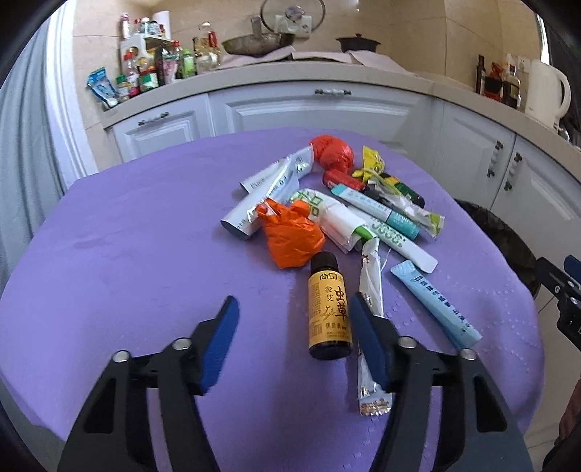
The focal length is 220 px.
Point to the purple tabletop.
=> (127, 236)
Can you tell how far the small amber bottle is from the camera? [centimetres]
=> It's roughly 11.5 centimeters from the lens.
